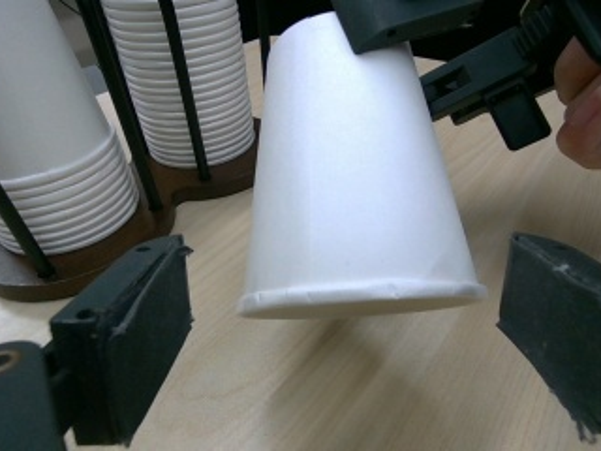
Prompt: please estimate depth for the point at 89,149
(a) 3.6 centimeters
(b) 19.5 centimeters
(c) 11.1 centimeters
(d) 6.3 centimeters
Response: b

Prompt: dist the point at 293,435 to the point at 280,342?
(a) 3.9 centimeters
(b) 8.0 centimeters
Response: a

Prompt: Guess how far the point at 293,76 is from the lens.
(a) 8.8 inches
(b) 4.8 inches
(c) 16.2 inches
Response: b

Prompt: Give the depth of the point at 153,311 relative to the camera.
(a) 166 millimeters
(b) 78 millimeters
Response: b

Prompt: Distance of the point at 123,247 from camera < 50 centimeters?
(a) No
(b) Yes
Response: b

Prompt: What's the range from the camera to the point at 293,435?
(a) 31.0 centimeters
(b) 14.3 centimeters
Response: b

